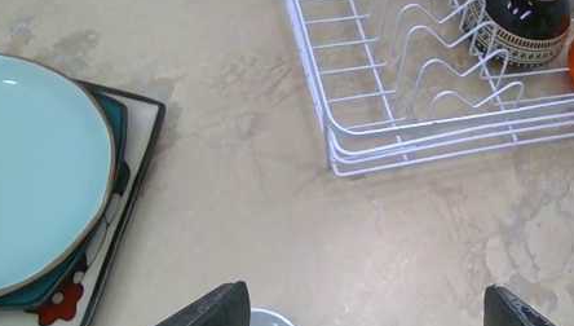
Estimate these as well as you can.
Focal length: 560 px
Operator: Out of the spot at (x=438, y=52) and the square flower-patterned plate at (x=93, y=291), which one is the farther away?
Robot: The spot at (x=438, y=52)
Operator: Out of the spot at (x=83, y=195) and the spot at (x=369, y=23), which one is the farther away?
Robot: The spot at (x=369, y=23)
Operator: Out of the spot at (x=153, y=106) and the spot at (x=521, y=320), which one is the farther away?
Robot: The spot at (x=153, y=106)
